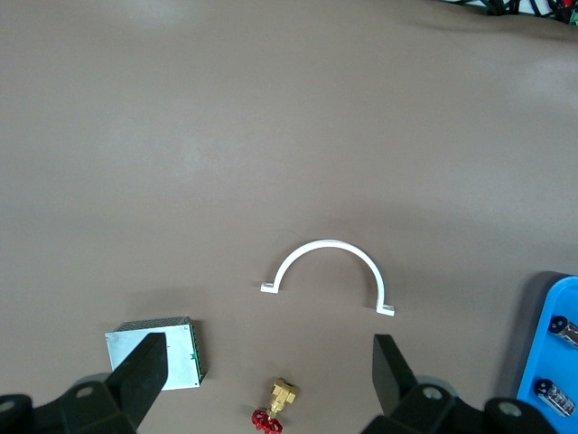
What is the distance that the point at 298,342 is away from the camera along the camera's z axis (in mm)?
544

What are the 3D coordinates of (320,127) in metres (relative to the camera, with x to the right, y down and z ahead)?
(0.041, -0.137, 0.511)

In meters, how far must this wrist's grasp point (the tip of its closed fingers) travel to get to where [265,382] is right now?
0.436

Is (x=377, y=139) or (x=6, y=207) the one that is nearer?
(x=377, y=139)

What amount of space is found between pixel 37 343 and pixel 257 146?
47.7 cm

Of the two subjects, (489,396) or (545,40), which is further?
(489,396)

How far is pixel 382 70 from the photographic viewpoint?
0.499 metres

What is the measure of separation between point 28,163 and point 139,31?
0.264 m

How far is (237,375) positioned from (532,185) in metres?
0.531

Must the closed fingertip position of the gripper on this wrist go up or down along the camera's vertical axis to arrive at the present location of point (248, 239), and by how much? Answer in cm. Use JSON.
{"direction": "up", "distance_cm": 3.5}

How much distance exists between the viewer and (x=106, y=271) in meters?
0.546

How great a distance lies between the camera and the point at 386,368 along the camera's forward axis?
0.418ft

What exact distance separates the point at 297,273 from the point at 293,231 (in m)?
0.064

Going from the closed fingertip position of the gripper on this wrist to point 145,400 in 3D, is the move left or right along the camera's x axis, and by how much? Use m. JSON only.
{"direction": "left", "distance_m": 0.045}

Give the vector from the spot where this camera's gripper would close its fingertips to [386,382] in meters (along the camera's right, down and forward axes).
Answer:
(0.045, -0.003, -0.037)

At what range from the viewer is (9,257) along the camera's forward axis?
0.550m

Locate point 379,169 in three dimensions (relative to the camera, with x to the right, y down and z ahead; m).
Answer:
(0.129, -0.075, 0.513)

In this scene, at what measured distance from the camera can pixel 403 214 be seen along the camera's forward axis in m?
0.518

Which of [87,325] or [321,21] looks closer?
[321,21]

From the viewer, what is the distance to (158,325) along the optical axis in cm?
52.2

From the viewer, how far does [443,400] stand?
0.101m

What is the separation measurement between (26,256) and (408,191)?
60.1 cm

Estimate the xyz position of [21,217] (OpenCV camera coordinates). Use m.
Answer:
(-0.424, -0.005, 0.543)

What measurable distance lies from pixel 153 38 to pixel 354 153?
338 millimetres

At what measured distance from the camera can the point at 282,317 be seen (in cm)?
54.2
